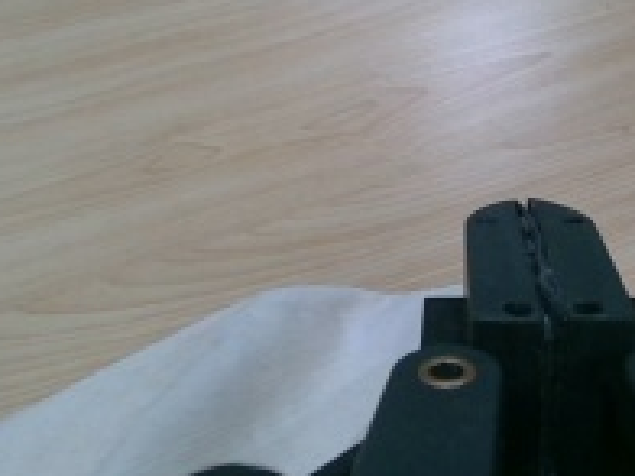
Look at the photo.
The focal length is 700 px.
(1) Estimate the camera's range to the spot at (280, 53). Use centimeters.
Solution: 35.1
(2) Find the distance between the spot at (72, 21) and the camera. Use centimeters.
Solution: 37.8
(3) What depth does the camera see the spot at (11, 296) at in centimeters?
Solution: 27.2
(4) So how far away from us is the spot at (364, 225) in this picture in centimeters?
Solution: 27.8
